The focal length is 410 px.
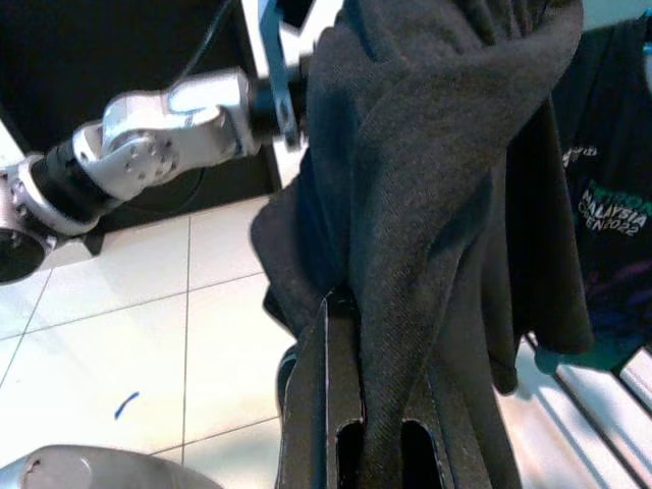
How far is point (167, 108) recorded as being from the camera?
0.28m

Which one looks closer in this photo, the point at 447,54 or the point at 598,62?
the point at 447,54

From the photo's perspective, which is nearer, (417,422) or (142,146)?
(417,422)

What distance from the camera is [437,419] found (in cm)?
6.5

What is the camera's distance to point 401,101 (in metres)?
0.08

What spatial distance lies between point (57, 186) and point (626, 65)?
1.973ft

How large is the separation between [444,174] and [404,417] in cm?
4.1

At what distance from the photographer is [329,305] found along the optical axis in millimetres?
82

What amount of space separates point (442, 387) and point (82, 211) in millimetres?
318

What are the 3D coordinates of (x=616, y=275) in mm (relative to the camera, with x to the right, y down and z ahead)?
(438, 56, 617)

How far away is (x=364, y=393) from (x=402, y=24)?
0.08m

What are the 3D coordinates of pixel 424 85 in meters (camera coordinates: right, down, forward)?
(0.019, -0.030, 0.080)

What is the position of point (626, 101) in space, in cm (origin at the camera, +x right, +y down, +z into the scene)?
(36.5, -16.6, 50.1)

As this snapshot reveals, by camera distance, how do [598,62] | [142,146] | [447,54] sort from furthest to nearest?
[598,62] > [142,146] > [447,54]

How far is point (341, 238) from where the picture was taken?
0.348 feet

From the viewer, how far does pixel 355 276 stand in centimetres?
8.4

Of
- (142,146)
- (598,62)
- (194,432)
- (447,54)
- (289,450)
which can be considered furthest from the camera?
(194,432)

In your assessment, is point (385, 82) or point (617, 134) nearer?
point (385, 82)

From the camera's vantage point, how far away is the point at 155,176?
0.984ft

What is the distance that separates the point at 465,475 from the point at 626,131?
605mm

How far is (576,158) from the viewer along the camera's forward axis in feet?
1.85

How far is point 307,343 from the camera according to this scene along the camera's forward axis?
7.7 cm
